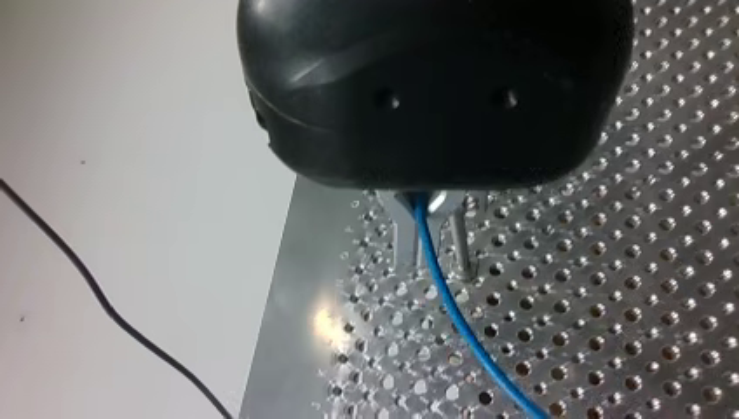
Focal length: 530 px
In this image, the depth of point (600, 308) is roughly 0.322m.
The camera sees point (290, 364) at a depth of 0.348m.
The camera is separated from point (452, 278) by 0.347m.
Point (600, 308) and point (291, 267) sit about 0.203m from each other.
